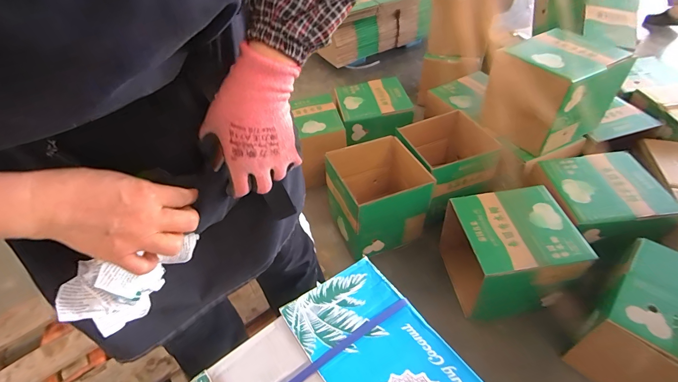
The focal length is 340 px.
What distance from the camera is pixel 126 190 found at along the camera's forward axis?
298mm

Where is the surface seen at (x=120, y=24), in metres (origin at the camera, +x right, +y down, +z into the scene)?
(-0.104, -0.079, 0.162)

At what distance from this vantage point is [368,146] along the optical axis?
4.375 feet

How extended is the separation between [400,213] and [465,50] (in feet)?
2.868

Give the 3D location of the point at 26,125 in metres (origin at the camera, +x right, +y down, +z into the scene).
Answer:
(-0.183, -0.038, 0.198)

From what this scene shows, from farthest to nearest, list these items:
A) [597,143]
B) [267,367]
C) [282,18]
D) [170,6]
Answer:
1. [597,143]
2. [267,367]
3. [282,18]
4. [170,6]

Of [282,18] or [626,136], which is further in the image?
[626,136]

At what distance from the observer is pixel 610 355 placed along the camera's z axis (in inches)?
31.67

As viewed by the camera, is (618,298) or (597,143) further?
(597,143)

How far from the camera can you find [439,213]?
1.215m

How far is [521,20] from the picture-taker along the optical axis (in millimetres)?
2281

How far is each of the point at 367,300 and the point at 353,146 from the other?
0.910 meters

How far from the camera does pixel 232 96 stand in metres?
0.312

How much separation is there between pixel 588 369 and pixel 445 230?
0.515 meters

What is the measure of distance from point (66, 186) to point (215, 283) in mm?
251

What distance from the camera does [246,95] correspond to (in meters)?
0.309

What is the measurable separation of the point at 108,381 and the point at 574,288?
1298 mm

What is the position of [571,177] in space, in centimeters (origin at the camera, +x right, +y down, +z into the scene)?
(72.0, -4.2, 105.1)

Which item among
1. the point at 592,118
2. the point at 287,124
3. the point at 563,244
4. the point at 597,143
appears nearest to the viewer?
the point at 287,124

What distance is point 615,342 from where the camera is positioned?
77.6cm

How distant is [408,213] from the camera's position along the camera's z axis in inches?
45.18

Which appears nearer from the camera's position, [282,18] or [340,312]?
[282,18]

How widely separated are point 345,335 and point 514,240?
0.633 m
